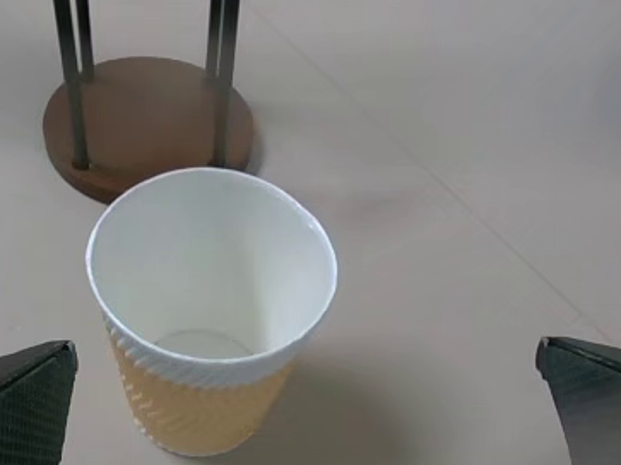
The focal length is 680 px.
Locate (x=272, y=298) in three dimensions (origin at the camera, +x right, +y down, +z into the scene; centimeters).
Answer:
(-1.4, 2.4, 24.1)

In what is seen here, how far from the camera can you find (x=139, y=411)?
0.226 metres

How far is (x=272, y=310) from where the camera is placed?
24.4cm

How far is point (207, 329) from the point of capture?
268 mm

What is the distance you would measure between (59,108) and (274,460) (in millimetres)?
206

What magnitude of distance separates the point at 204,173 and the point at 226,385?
71 millimetres

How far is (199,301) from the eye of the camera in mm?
256

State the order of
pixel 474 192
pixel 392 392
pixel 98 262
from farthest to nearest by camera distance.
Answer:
pixel 474 192
pixel 392 392
pixel 98 262

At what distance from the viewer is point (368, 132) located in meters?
0.379

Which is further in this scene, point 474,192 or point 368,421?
point 474,192

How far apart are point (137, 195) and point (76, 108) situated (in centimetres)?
10.9

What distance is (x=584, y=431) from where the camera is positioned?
92 mm

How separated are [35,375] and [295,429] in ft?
0.601

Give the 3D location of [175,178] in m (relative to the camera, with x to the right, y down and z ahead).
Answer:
(-0.044, -0.017, 0.219)

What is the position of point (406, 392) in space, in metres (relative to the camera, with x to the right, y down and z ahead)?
(0.038, 0.065, 0.274)

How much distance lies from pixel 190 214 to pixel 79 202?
102mm

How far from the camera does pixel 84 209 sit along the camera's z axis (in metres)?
0.305

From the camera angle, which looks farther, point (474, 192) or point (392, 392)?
point (474, 192)

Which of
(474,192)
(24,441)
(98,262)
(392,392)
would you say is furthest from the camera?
(474,192)

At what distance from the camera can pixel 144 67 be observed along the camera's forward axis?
37.1 centimetres

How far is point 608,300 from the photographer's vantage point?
0.333m

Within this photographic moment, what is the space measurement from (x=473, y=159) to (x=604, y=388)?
0.304 m

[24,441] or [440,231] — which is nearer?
[24,441]
